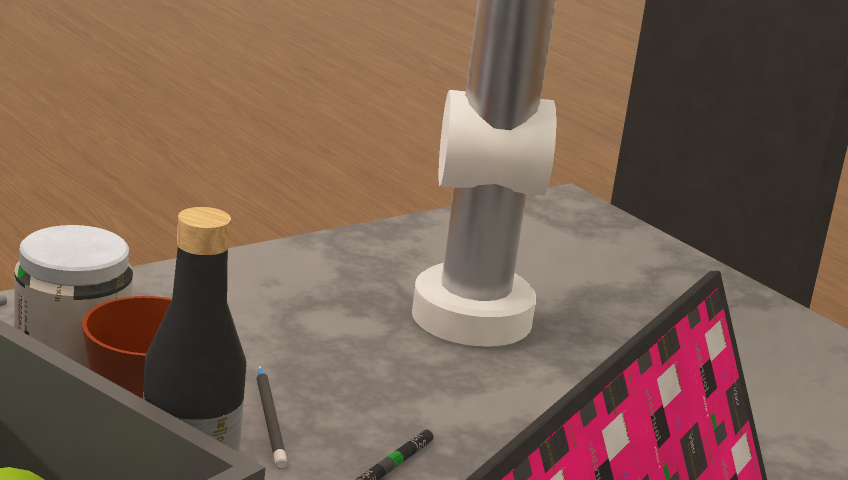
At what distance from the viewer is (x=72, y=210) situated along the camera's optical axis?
125.81 inches

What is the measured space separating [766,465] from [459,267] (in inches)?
11.61

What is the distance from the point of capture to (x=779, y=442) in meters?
1.194

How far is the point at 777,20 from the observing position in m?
1.959

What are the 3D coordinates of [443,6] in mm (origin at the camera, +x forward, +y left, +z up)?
(5011, -63, 755)

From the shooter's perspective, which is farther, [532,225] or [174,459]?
[532,225]

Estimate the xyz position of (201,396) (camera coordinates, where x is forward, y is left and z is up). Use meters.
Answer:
(0.901, 0.129, -0.091)

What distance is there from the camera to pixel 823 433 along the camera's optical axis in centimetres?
121.5

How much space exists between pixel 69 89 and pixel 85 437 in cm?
305.8

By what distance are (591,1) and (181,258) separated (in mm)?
4536

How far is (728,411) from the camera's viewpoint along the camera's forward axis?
0.984m

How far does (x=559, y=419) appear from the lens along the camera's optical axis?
2.644 feet

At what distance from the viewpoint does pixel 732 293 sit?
1.441 m

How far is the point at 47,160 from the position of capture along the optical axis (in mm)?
3429

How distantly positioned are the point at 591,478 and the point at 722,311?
21.2 cm

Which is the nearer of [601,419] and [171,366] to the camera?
[601,419]

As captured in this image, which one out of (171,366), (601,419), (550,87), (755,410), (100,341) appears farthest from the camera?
(550,87)
